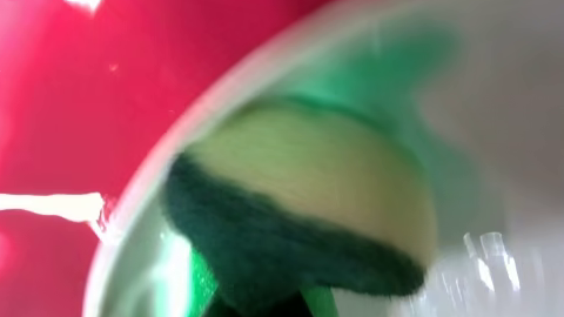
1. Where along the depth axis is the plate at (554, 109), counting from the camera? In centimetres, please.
About 8.9cm.
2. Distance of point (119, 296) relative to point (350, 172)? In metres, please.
Around 0.069m.
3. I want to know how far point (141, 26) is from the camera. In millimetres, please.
It's 73mm away.
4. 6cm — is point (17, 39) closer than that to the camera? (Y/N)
N
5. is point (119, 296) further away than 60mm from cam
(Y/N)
Y
